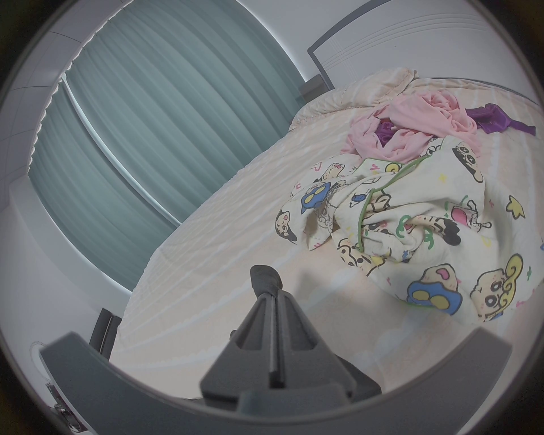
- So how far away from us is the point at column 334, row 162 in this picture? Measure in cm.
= 21.3
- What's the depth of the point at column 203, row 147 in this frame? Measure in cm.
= 110.1
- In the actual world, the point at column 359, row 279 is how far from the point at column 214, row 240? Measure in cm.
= 37.8
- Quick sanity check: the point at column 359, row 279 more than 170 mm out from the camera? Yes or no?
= no
